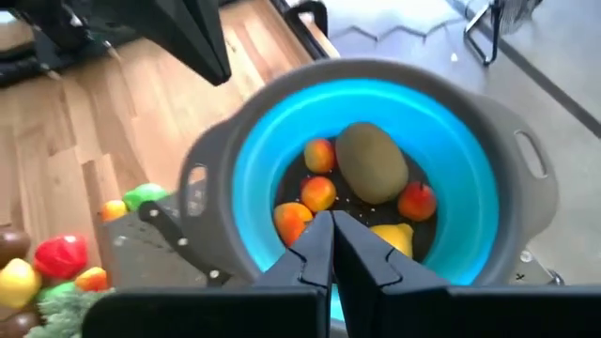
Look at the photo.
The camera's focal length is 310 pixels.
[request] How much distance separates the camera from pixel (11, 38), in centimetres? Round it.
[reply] 58 cm
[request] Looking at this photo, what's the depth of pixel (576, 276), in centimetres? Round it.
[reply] 114 cm
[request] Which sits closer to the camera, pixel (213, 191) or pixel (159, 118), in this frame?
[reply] Pixel (213, 191)
